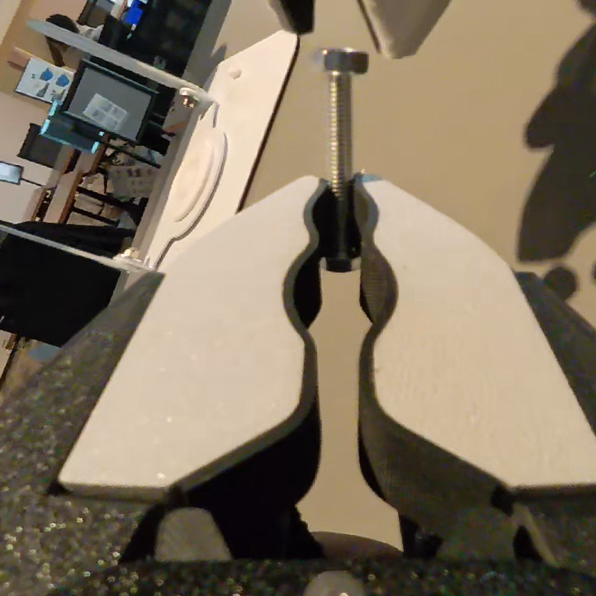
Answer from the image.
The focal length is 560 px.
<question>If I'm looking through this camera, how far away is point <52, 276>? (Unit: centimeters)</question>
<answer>Looks like 256.2 centimeters.</answer>
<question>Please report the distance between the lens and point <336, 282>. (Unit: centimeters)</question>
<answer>Roughly 23.2 centimeters from the viewpoint.</answer>
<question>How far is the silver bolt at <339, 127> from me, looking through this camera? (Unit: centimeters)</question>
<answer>Somewhere near 11.1 centimeters.</answer>
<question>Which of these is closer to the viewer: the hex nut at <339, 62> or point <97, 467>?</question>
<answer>Point <97, 467>.</answer>
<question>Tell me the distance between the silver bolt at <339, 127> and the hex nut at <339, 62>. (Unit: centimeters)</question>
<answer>Straight line: 1.3 centimeters.</answer>
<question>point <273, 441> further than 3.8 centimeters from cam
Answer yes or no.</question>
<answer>Yes</answer>
